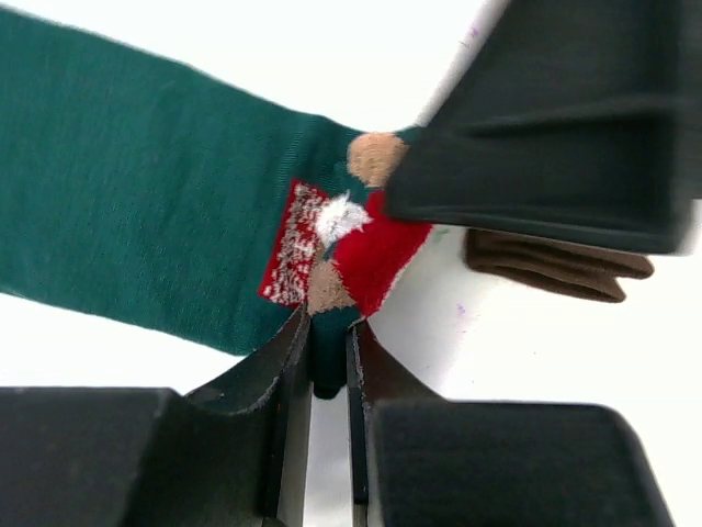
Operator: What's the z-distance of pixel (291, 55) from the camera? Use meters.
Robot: 0.153m
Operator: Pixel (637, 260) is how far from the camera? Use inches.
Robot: 6.5in
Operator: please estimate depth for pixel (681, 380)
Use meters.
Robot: 0.194m
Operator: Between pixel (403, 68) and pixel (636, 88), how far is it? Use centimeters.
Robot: 9.8cm
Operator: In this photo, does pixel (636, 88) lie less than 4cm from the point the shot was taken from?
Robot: No
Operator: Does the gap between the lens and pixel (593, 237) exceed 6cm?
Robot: Yes
